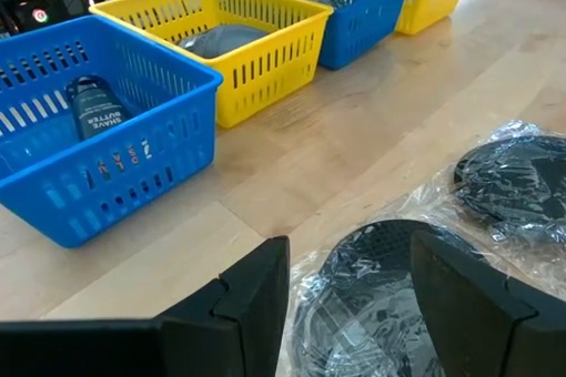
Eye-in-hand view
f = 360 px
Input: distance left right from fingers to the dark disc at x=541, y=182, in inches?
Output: 4.3 in right
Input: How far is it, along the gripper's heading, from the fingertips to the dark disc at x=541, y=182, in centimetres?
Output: Around 8.0 cm
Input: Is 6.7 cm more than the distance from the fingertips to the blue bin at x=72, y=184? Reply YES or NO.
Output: NO
